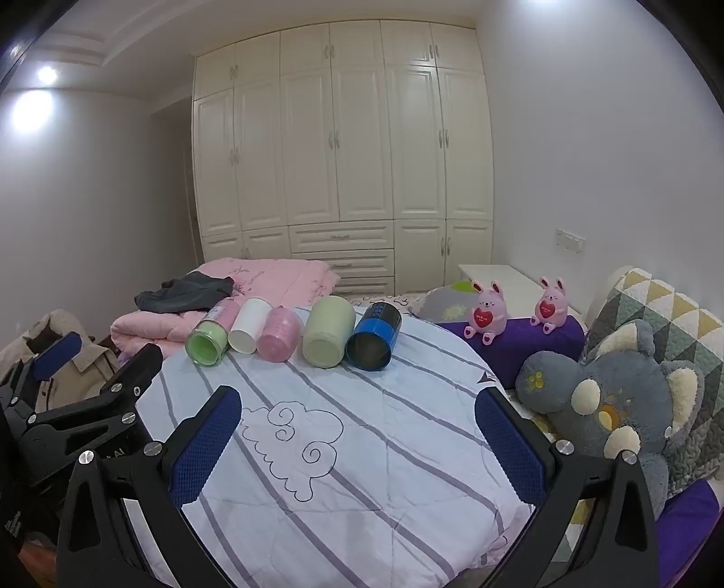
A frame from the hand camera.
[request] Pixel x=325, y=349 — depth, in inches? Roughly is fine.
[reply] Its depth is about 15 inches.
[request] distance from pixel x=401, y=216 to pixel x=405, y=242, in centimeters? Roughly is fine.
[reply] Somewhere around 20 centimeters.
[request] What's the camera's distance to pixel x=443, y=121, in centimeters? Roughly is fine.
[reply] It's 164 centimeters away.
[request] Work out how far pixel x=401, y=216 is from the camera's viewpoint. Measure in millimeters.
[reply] Looks like 1959 millimeters.
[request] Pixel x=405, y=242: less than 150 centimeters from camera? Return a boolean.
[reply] false
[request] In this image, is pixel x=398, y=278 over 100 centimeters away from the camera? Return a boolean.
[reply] true
